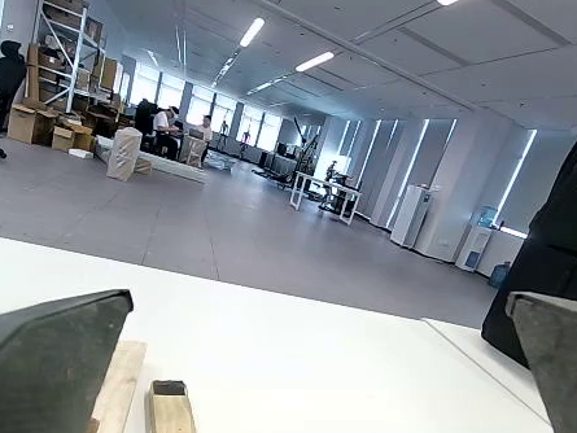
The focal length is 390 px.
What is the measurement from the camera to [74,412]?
2.94 inches

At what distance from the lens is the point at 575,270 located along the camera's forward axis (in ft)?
1.860

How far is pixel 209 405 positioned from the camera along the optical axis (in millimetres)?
284

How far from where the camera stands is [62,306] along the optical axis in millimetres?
76

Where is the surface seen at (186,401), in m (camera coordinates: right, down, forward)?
(-0.071, 0.127, 0.263)

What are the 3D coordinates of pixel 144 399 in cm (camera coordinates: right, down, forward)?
(-10.1, 12.9, 27.0)

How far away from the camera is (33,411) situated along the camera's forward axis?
63 mm

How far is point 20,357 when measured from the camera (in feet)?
0.202

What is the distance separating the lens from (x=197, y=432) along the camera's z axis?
252 mm

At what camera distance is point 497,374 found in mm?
507

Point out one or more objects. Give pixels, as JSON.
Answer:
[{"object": "shelving rack", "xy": [69, 34]}]
